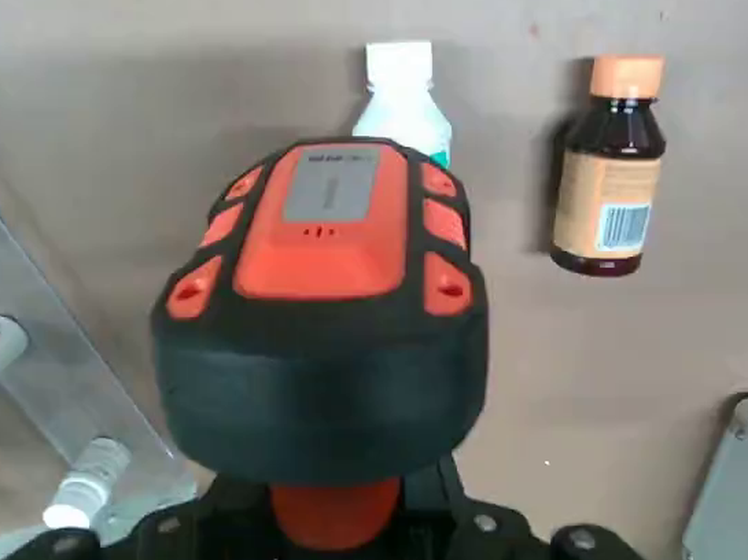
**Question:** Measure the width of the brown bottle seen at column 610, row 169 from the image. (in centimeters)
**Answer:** 4.0

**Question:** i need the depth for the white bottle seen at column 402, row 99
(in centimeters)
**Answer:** 22.7

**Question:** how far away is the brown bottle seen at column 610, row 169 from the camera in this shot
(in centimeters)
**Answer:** 23.5

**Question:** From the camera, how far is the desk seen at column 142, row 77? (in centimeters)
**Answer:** 25.6

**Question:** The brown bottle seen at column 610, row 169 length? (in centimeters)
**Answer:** 9.7

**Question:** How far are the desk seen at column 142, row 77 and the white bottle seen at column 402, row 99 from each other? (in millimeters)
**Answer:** 130

